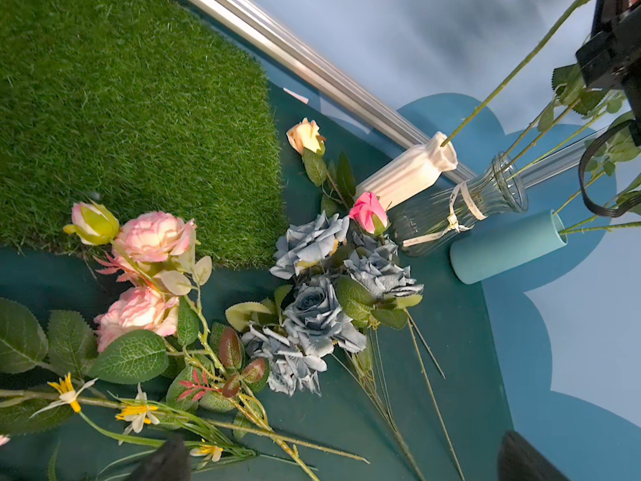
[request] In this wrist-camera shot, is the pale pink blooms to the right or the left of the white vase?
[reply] left
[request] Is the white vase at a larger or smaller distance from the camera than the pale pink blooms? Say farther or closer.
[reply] farther
